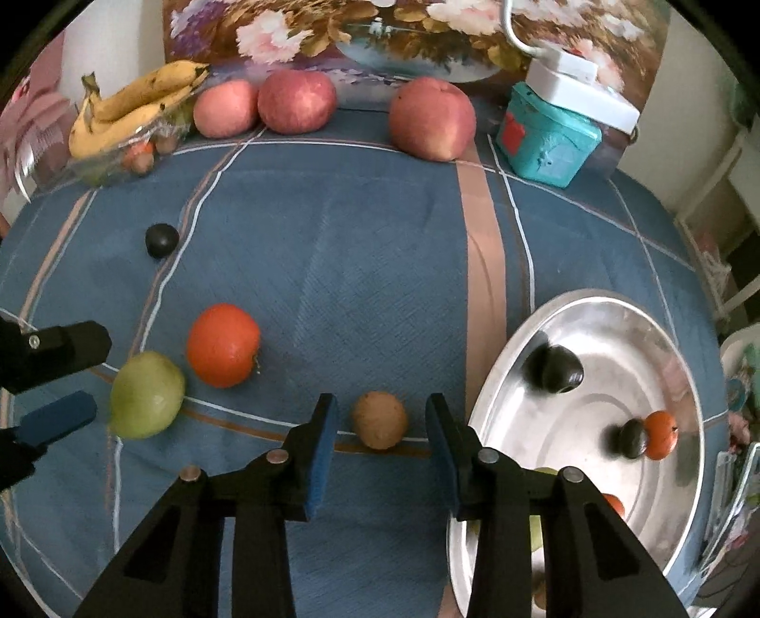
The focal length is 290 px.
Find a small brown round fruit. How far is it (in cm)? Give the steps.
Position in the image: (380, 419)
Edges: (353, 422), (407, 418)
Size in pixels = sqrt((407 - 353)**2 + (422 - 418)**2) = 54 px
Actual size ~ 2.4 cm
Distance from the camera = focal length * actual size / size in pixels = 290 * 2.4 / 54 = 12.9 cm
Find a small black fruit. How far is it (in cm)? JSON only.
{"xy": [161, 240], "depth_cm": 15.3}
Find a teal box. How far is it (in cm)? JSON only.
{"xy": [546, 138], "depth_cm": 18.2}
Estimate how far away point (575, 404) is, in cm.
14.6
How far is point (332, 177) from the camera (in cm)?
19.5
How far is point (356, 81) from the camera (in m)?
0.226
